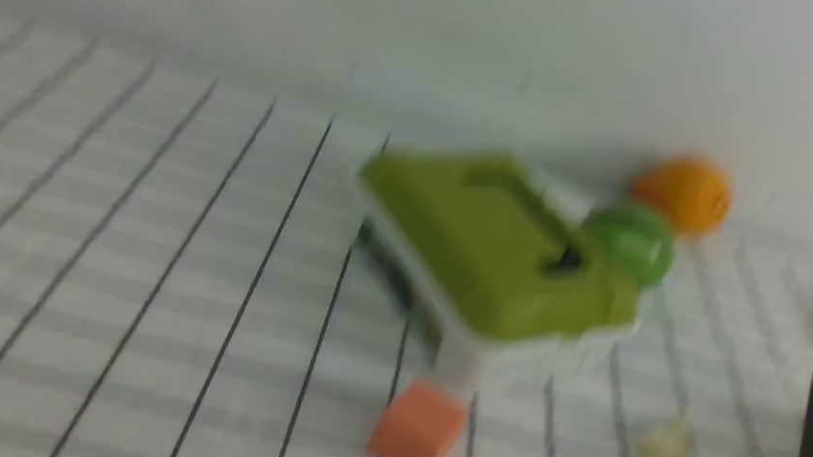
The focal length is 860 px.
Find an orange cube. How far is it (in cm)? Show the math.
Position in the image: (420, 425)
Opposite edges: (387, 409), (448, 449)
Size in the image = √((448 - 387)² + (449 - 409)²) = 73 px
Physical size ≈ 3.4 cm
Depth = focal length × physical size / size in the image = 860 × 3.4 / 73 = 40.1 cm
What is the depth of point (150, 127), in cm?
54.7
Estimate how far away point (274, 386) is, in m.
0.429
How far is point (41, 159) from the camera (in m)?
0.494
